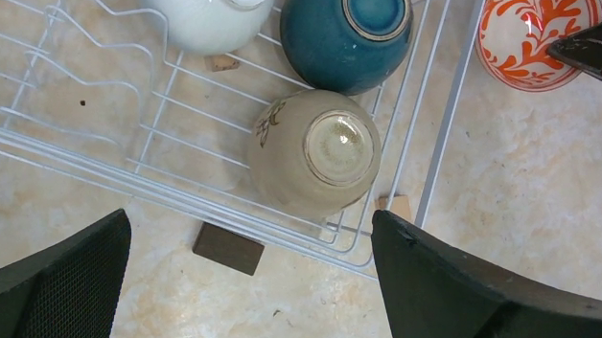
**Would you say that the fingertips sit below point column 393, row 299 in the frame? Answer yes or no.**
No.

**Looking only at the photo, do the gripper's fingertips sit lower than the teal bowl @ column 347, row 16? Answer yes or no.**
Yes.

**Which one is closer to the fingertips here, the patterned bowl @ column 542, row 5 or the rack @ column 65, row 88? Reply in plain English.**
That's the rack.

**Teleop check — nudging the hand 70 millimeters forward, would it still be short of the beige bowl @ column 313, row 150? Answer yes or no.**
Yes

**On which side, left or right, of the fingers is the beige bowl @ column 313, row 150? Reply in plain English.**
Going by the photo, right.

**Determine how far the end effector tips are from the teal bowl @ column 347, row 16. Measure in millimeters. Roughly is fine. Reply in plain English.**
237 millimeters away.

